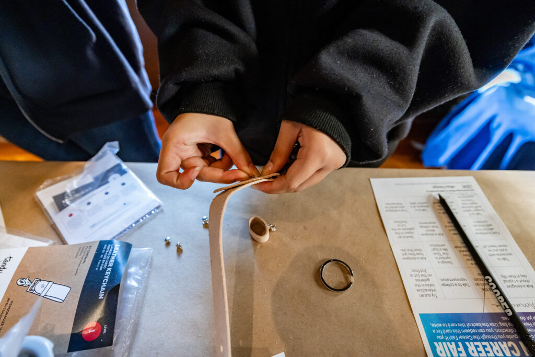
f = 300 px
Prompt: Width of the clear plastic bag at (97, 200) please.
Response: 0.108m

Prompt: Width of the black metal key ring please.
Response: 0.032m

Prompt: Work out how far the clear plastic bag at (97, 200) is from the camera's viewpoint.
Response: 0.306m

